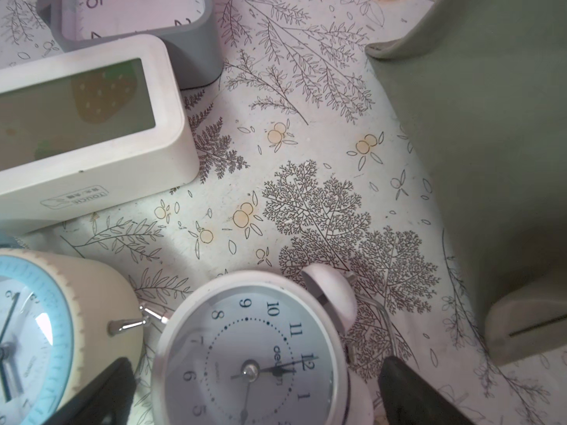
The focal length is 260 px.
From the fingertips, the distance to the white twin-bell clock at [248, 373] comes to 0.01 m.
